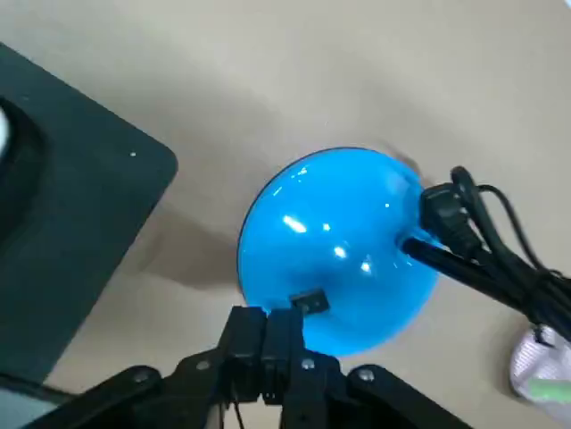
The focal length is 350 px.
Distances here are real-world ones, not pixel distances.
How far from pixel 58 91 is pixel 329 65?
146 millimetres

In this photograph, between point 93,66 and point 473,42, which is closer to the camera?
point 93,66

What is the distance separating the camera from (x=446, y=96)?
0.223 metres

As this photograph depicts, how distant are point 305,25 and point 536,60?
163 millimetres

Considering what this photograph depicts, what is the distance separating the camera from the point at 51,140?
0.176m

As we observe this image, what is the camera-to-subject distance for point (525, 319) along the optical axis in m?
0.278

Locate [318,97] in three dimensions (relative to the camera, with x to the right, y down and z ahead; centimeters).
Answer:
(1.8, -7.1, 20.4)

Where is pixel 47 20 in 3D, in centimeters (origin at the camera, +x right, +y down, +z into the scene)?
(-11.7, -9.6, 16.7)

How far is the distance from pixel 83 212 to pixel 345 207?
0.489 ft

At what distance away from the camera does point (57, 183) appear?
180 millimetres

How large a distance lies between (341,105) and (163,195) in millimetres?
117

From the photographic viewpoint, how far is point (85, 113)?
177 mm

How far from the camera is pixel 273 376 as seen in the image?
11.0cm

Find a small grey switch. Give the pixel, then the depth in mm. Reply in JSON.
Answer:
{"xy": [308, 303], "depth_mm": 191}

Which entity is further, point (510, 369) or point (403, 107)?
point (510, 369)

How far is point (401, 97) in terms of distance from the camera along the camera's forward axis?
0.216 meters

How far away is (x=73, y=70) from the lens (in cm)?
17.3

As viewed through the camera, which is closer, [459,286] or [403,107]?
[403,107]
